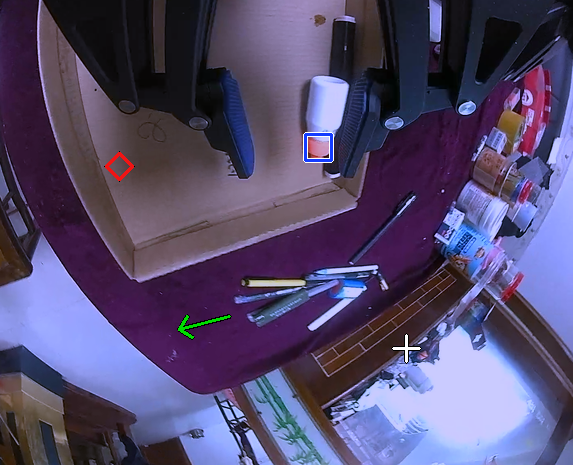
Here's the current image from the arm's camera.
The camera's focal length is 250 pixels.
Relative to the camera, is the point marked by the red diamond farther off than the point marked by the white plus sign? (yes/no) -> no
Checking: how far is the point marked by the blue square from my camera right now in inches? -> 7.4 inches
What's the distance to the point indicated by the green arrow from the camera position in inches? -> 10.4 inches
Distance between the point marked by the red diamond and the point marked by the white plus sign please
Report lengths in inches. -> 47.4 inches
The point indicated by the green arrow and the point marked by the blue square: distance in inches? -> 9.8 inches
